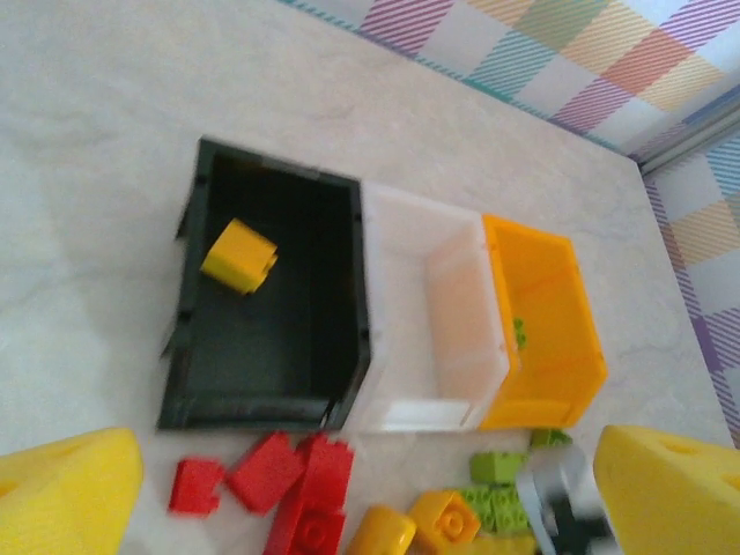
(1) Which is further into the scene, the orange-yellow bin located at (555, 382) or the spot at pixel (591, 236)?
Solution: spot at pixel (591, 236)
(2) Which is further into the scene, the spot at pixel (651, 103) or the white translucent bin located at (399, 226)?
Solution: spot at pixel (651, 103)
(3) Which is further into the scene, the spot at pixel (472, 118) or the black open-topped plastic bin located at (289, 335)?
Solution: spot at pixel (472, 118)
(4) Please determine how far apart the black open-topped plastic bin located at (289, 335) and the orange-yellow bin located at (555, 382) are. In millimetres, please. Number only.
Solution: 264
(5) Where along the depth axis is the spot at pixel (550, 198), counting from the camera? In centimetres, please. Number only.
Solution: 61.6
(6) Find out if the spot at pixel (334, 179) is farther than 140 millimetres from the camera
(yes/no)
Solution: yes
